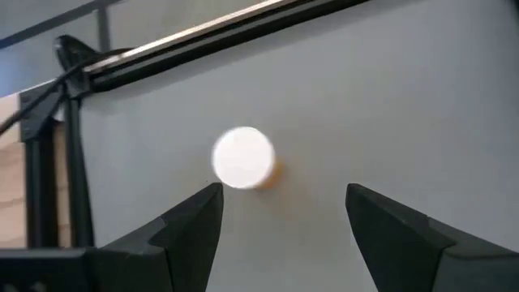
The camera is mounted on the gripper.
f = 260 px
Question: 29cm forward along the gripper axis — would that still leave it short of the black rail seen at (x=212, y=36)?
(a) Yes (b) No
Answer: b

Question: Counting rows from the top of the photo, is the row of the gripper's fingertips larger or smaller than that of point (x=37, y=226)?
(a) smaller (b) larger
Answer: a

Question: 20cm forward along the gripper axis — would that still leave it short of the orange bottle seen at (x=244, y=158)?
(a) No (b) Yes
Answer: a

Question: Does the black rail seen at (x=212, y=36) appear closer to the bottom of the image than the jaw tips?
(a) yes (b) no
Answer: b

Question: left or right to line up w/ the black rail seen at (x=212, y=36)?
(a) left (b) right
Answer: a

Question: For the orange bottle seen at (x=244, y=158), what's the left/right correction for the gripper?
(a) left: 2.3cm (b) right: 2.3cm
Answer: a

